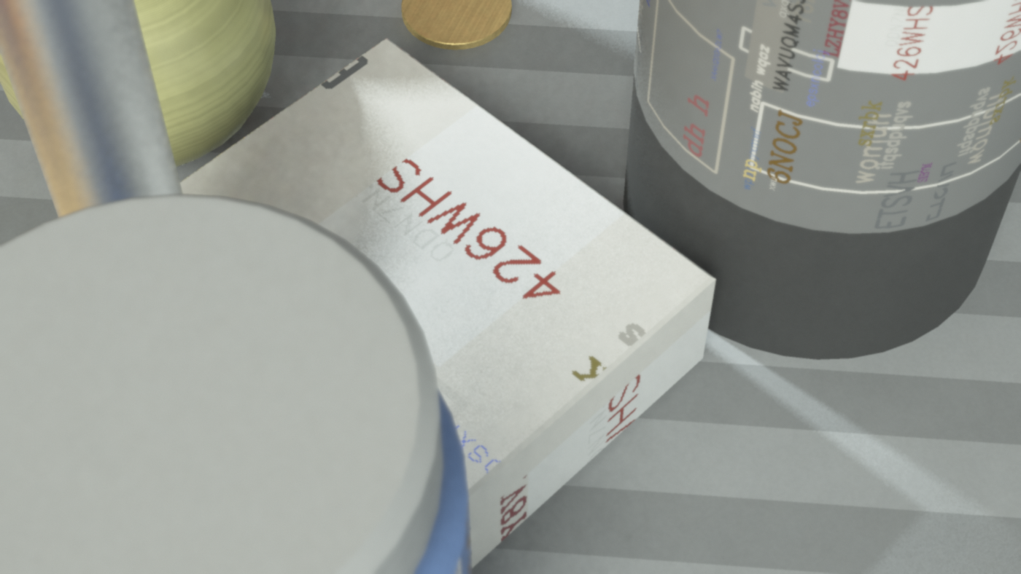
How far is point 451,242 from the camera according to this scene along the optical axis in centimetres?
30.6

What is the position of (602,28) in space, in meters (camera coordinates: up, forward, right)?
(0.059, 0.378, 0.021)

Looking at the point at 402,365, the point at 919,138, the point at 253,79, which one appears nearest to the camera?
the point at 402,365

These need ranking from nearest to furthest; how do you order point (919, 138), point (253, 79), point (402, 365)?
point (402, 365) → point (919, 138) → point (253, 79)

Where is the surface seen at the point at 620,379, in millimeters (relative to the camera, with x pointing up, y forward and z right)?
(-16, 296, 20)

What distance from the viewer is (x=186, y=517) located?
0.534 feet

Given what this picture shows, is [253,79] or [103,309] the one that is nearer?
[103,309]

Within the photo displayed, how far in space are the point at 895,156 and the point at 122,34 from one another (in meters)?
0.128

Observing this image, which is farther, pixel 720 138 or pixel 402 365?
pixel 720 138

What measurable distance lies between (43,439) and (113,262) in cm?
2.3

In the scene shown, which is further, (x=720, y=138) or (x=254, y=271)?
(x=720, y=138)

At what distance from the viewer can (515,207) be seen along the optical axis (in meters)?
0.311

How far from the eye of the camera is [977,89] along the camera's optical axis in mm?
266

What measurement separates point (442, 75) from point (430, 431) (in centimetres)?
20.8

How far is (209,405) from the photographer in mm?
171

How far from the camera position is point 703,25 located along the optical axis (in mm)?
271

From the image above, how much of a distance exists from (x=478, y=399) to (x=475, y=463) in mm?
13

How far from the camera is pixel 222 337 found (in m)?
0.176

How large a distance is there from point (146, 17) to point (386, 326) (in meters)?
0.155

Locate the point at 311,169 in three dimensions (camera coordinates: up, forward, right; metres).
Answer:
(0.023, 0.317, -0.038)

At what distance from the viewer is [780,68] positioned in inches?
10.43

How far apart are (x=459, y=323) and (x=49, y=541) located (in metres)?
0.140

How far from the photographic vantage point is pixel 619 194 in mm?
349
